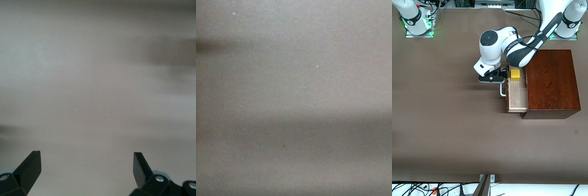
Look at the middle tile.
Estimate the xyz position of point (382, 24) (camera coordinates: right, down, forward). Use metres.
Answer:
(0.060, -0.051, 0.269)

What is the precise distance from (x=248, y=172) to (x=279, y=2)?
12.4cm

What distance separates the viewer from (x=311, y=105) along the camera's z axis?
27.8 cm

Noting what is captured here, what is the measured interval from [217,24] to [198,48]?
0.86 inches

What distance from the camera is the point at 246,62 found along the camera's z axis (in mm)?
273

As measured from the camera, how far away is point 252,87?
27.6 centimetres

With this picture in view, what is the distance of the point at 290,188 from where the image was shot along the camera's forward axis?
0.947 ft

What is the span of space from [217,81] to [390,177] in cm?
14.0

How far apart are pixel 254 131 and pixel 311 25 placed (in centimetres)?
8.5

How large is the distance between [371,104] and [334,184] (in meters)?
0.064

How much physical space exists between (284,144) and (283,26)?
3.30 inches

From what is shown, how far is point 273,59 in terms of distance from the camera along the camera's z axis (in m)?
0.273

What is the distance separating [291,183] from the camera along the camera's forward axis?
0.945ft

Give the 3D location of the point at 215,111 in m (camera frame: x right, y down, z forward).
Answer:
(-0.057, 0.009, 0.279)

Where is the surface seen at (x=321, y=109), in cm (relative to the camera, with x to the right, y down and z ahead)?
(1.9, 0.7, 27.9)

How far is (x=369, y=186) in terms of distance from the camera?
28.9 centimetres

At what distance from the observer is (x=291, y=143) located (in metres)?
0.283

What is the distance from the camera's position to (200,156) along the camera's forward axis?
28.4 centimetres
